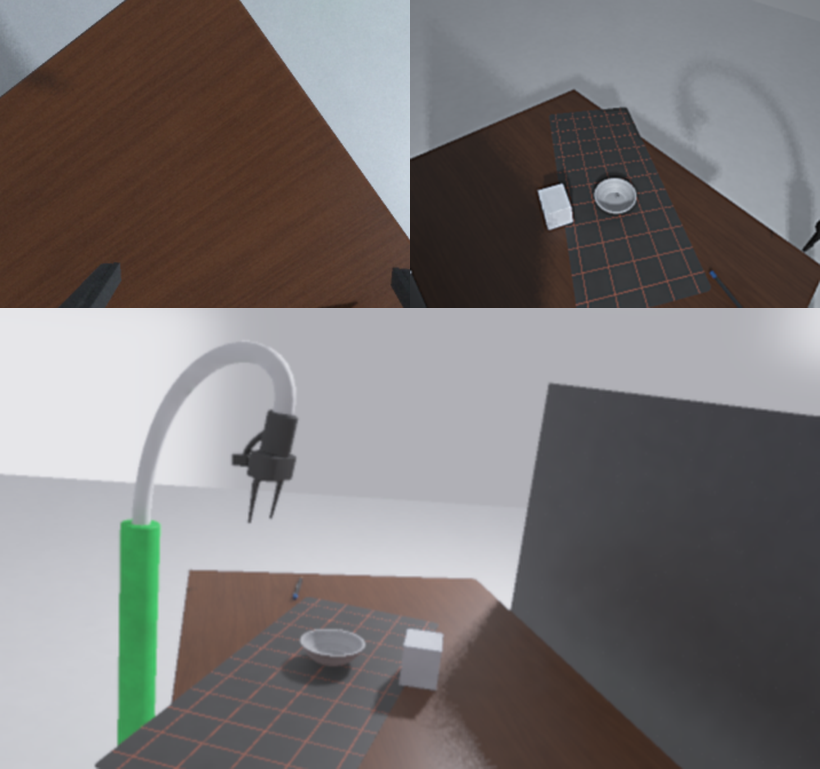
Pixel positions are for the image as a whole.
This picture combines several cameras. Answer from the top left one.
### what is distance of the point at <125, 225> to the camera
Estimated at 24.1 centimetres.

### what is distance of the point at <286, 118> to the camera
Estimated at 21.4 centimetres.

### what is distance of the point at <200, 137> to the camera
Estimated at 22.5 centimetres.

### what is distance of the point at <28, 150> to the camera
Estimated at 24.6 centimetres.

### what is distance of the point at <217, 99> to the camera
Estimated at 22.0 centimetres.

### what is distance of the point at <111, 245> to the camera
Estimated at 24.4 centimetres.

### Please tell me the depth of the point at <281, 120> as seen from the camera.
21.5 centimetres from the camera.

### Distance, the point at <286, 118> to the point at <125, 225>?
Straight line: 11.5 centimetres.

